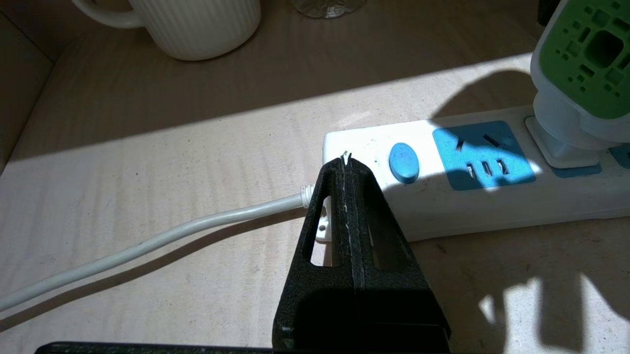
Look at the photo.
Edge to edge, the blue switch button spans 1.2 cm.
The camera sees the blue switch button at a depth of 13.2 cm.
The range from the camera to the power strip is 12.6 cm.
